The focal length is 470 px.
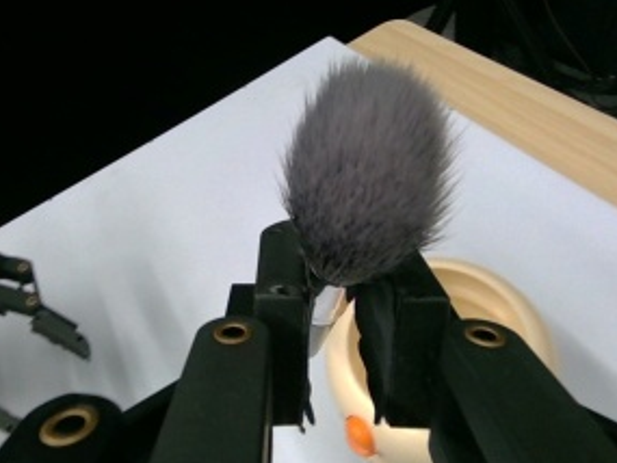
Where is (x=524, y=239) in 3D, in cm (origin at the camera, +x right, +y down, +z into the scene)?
(15.5, 0.5, 34.7)

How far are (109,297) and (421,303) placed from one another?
0.380 metres

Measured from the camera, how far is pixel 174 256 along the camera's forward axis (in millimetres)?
413

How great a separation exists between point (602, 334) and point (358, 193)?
290 mm

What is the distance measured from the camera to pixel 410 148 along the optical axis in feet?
0.236

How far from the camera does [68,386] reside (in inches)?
14.08

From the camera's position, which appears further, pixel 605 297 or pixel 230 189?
pixel 230 189

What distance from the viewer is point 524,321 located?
21.3 centimetres

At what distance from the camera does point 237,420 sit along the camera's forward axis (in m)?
0.055

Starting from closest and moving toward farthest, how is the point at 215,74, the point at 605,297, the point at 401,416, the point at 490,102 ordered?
the point at 401,416
the point at 605,297
the point at 490,102
the point at 215,74

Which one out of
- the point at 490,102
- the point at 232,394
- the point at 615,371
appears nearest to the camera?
the point at 232,394

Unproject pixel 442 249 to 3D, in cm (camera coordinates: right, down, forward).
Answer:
(9.9, 1.4, 35.6)

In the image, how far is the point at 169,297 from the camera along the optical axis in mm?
387

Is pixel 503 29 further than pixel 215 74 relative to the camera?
Yes

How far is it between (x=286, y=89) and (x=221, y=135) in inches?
3.53

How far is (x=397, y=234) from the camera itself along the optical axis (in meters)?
0.075

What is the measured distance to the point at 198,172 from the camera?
47.1 cm

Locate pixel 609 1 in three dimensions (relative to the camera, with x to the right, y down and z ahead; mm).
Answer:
(730, -562, 1168)

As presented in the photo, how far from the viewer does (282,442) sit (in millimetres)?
300

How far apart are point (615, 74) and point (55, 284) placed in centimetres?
142.9

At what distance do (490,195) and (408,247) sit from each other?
32.7 cm

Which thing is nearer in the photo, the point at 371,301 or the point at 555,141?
the point at 371,301

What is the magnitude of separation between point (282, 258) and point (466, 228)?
0.300 meters
